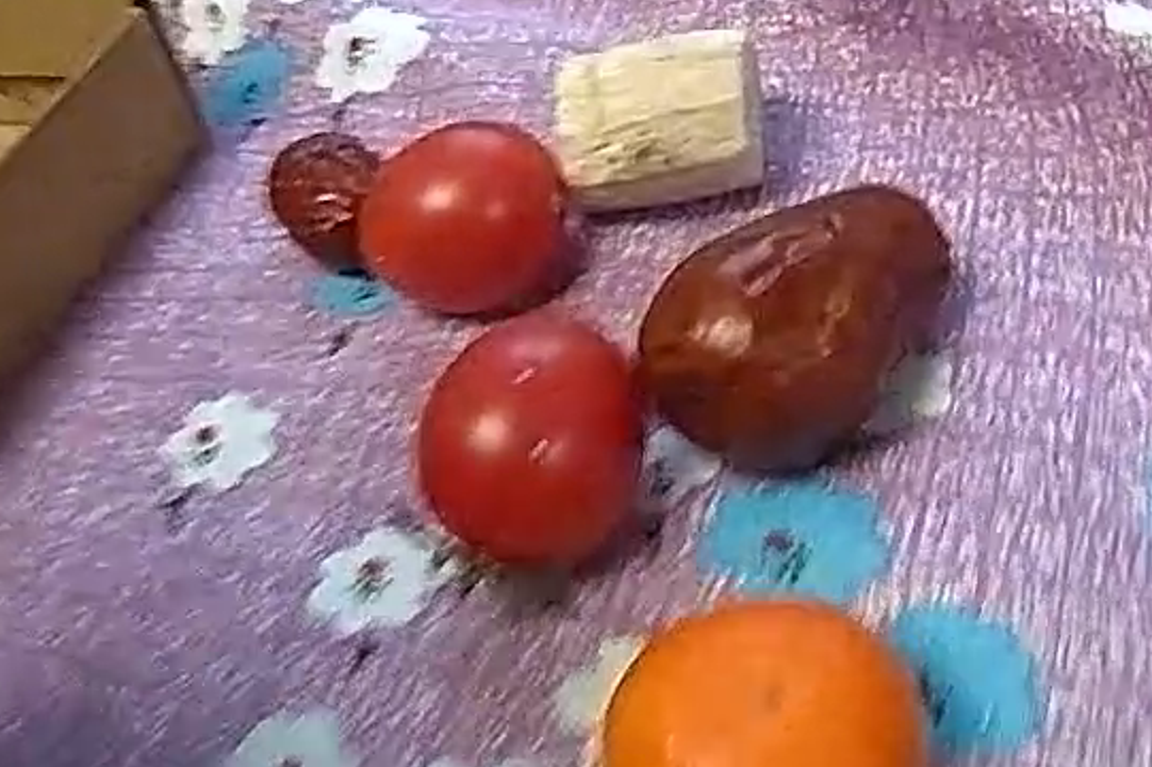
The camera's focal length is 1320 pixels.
Input: State whether the orange at (767, 738) lies to the right or left of the red tomato at (531, 429) as seen in the image.
Output: right
Input: In screen terms, is the red tomato at (531, 429) up or down from the orange at (767, 738)?
Output: up
Input: Is the red tomato at (531, 429) too broad to fit between fingers with a 0.01 m opening? Write 1 for yes and 0 for no.
Output: 1
